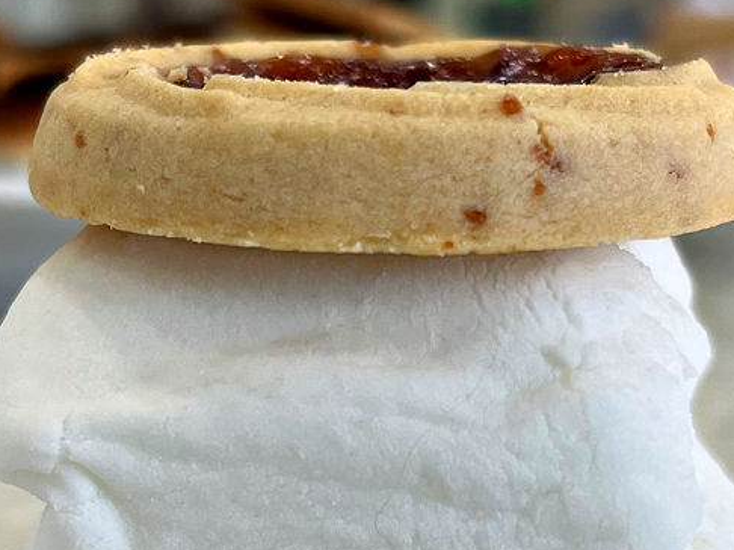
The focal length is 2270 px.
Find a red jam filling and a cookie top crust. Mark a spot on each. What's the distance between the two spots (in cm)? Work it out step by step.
Red jam filling: at (434, 68), depth ~ 17.3 cm
Cookie top crust: at (399, 144), depth ~ 14.7 cm
Difference across the image ~ 0.9 cm
Depth difference = 17.3 - 14.7 = 2.6 cm
Straight-line distance = sqrt(difference across the image**2 + depth difference**2) = sqrt(0.9**2 + 2.6**2) = 2.8 cm
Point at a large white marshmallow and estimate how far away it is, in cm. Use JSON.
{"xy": [357, 446], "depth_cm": 15.4}
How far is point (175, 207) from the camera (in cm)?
15.1
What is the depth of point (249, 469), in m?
0.155
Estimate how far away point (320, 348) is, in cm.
15.7
